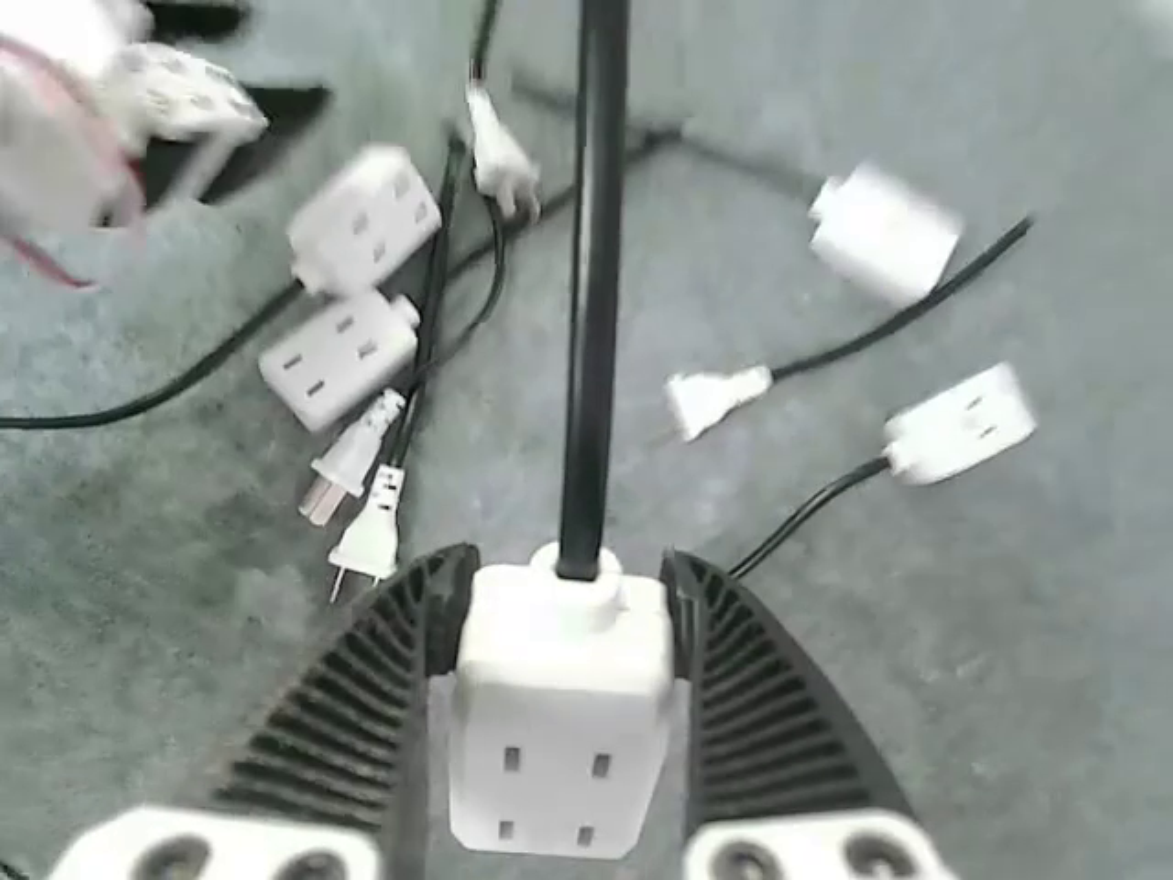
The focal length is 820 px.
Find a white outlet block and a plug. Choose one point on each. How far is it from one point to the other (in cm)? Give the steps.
White outlet block: at (558, 706), depth ~ 11.2 cm
Plug: at (715, 398), depth ~ 32.6 cm
Difference across the image ~ 7.3 cm
Depth difference = 32.6 - 11.2 = 21.4 cm
Distance = sqrt(difference across the image**2 + depth difference**2) = sqrt(7.3**2 + 21.4**2) = 22.6 cm
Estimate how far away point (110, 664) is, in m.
0.283
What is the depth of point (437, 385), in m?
0.312
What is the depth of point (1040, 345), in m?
0.355
